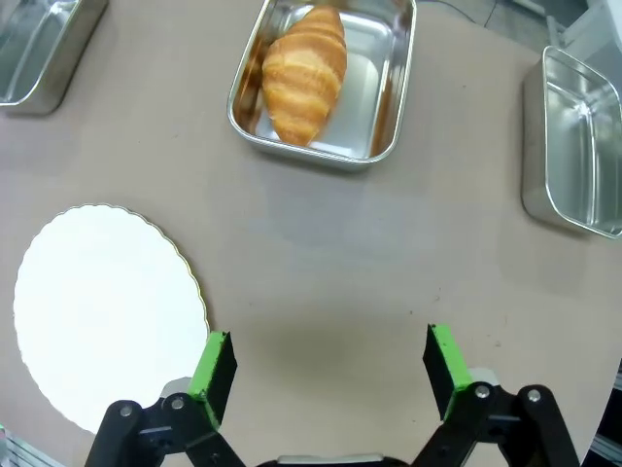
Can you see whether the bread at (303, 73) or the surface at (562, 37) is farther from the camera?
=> surface at (562, 37)
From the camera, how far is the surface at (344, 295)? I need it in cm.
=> 29
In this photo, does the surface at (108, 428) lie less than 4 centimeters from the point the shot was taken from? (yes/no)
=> no
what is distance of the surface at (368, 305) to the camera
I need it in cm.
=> 29
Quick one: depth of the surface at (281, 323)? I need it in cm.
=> 29
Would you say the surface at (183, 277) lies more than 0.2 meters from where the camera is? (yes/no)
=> yes
